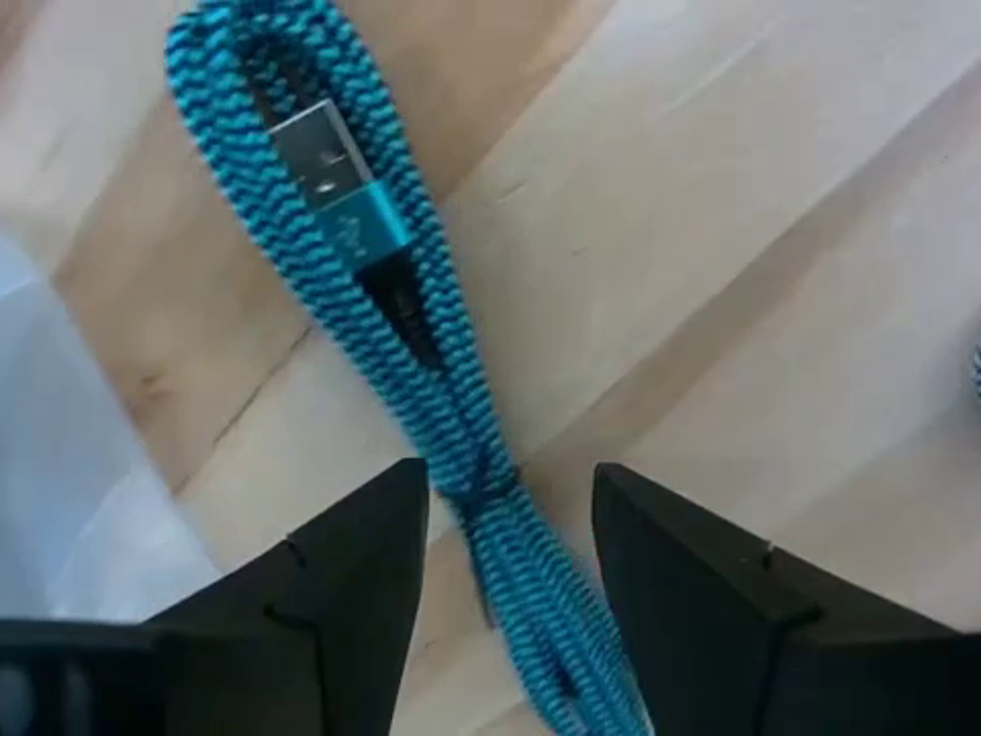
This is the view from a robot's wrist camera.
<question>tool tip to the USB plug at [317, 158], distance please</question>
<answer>Around 58 mm</answer>
